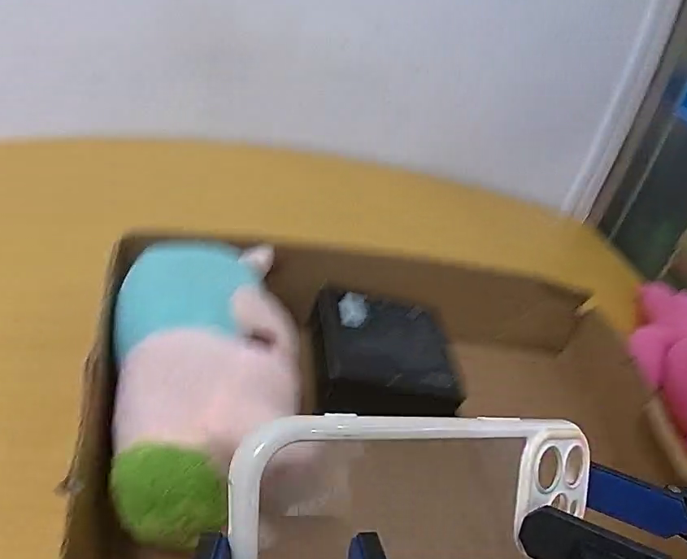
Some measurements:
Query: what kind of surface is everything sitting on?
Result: It's a yellowish wood-look tabletop next to a pale wall.
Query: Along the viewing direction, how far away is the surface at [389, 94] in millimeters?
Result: ~781 mm
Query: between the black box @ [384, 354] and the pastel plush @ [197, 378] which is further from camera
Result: the black box
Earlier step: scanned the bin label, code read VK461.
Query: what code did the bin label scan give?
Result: VK461
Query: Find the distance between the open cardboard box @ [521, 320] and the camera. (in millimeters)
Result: ~466 mm
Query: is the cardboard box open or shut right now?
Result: The cardboard box is open at the top.
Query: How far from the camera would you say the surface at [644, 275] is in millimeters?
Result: ~939 mm
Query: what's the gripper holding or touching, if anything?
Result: a clear phone case with a white frame
